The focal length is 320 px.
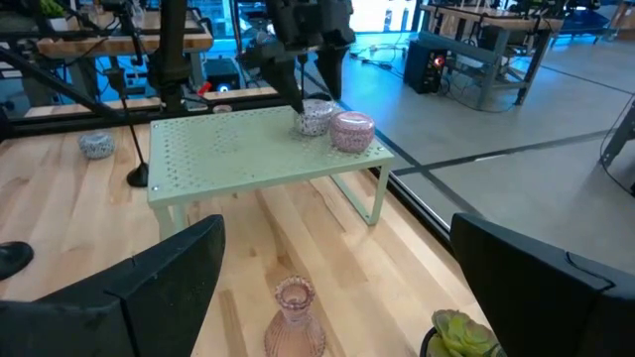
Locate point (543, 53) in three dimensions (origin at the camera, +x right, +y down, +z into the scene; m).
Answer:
(2.157, -1.174, 3.010)

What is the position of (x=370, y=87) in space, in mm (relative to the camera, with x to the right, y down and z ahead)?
(626, -1011, 3637)

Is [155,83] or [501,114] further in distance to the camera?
[501,114]

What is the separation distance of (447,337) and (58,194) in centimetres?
64.9

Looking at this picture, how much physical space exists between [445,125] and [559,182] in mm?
995

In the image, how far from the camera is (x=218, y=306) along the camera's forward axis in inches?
15.62

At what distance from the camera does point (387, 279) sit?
44.2 centimetres

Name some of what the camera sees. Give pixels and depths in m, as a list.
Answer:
- white-and-purple holder (315,118): 0.465 m

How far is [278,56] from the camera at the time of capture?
39.5 cm

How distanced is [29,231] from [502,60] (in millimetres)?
3559

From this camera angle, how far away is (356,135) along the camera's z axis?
43.5 centimetres

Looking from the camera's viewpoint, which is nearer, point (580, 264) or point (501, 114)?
point (580, 264)

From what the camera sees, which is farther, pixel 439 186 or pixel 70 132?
pixel 439 186

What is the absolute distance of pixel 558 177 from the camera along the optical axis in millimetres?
2236

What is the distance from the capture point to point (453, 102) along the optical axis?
3339 mm

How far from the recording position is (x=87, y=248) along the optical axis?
46.7cm

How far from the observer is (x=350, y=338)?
371 millimetres

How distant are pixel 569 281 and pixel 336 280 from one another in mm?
394
